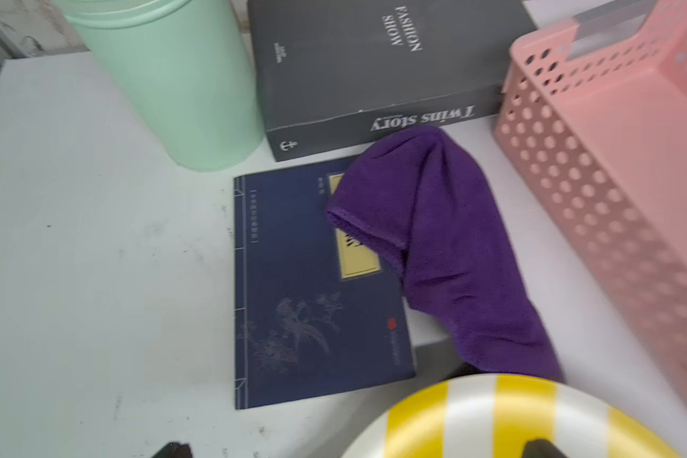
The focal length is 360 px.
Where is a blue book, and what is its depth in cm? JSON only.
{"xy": [321, 330], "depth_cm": 26.7}
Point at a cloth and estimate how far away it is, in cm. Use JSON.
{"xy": [410, 201], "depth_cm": 28.4}
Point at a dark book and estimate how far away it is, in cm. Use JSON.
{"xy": [382, 52], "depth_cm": 33.7}
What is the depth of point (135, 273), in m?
0.303
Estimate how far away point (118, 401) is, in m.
0.263
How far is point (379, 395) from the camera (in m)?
0.257
